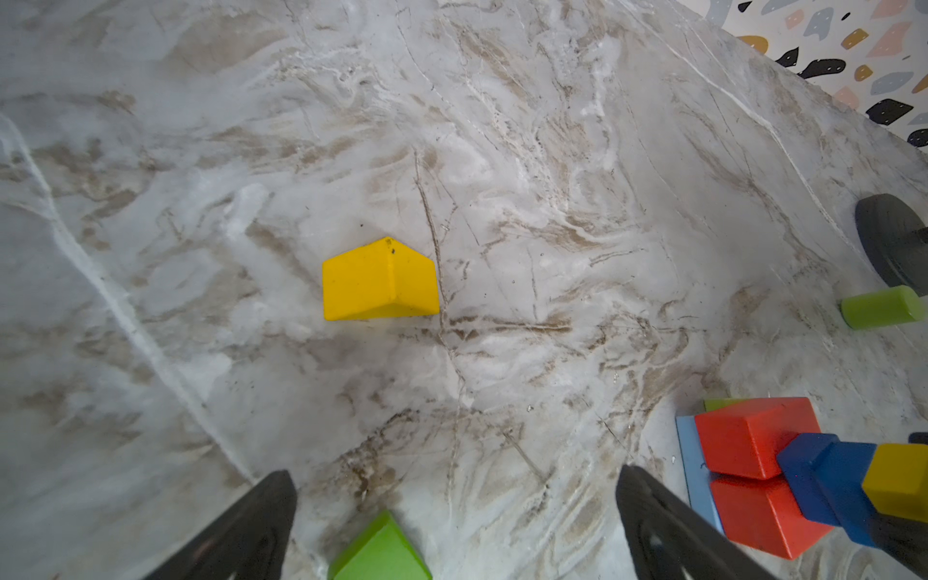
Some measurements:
how far left right up down to get on the yellow wedge block @ (378, 281)
(in millimetres)
left 34 millimeters, up 31 millimeters

Is the tool tip left of the green block @ (382, 557)? (yes/no)
no

What distance along the pointing axis separates the jaws from the green block @ (382, 557)? (in millimetres)
13 millimeters

Which way must you shift to be aligned with the blue block @ (800, 457): left or right?
right

